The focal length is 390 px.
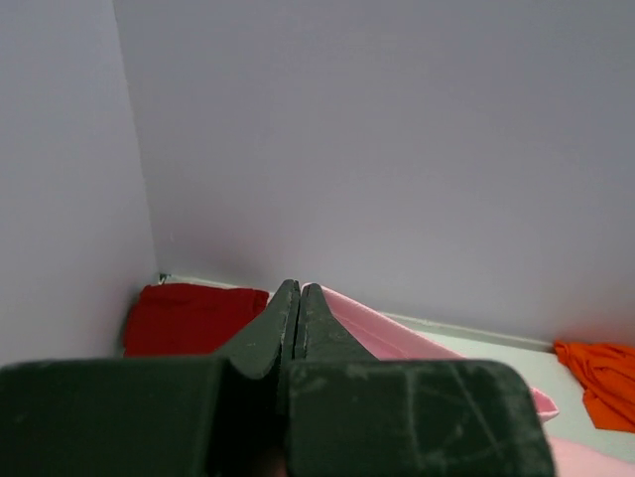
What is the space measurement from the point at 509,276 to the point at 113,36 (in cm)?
80.5

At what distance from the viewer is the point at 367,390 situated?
32 mm

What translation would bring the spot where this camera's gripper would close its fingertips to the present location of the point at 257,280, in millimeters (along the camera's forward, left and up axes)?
(717, 134, -65)

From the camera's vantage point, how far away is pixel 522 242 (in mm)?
729

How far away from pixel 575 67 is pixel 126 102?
0.66m

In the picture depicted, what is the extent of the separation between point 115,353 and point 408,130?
2.175 ft

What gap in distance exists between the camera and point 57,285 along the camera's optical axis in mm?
514

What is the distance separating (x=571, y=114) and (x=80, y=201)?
2.358 ft

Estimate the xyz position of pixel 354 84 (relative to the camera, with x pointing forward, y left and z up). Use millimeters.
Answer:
(575, -51, 236)

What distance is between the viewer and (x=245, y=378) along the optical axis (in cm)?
4.3

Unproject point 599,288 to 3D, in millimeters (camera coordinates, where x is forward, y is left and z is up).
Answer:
(782, -569, -91)

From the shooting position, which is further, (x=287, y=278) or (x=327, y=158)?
(x=287, y=278)

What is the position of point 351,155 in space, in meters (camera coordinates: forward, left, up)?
(0.651, -0.053, 0.148)

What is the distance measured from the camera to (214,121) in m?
0.64

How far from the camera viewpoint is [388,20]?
0.51 metres

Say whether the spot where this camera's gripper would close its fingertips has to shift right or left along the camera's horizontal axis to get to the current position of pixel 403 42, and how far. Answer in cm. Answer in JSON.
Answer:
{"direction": "right", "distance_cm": 12.0}

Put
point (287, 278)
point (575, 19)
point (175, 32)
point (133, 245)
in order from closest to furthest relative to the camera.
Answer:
point (575, 19)
point (175, 32)
point (133, 245)
point (287, 278)

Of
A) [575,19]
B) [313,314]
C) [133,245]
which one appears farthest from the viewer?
[133,245]

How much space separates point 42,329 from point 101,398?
59.0 cm

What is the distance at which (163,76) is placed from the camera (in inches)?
23.34

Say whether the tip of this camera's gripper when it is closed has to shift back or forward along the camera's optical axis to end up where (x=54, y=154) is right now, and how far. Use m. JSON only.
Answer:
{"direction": "forward", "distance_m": 0.311}

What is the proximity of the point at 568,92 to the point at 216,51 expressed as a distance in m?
0.51

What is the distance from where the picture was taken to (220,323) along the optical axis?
0.76 m

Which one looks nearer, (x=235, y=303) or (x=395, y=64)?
(x=395, y=64)

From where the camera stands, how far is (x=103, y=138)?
22.07 inches

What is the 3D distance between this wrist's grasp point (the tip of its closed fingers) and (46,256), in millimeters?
476
